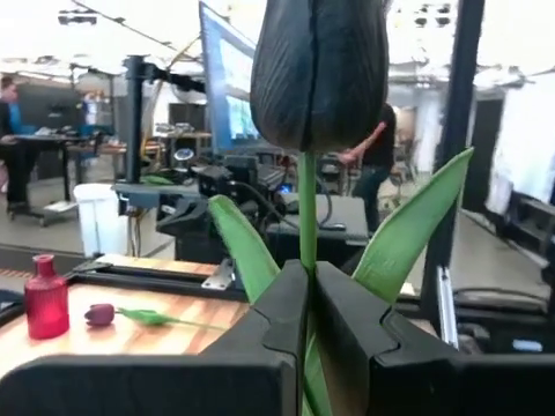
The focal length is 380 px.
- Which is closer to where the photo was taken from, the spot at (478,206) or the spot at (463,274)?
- the spot at (463,274)
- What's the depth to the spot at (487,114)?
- ~4.96 meters
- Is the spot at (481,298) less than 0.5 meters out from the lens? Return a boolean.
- false
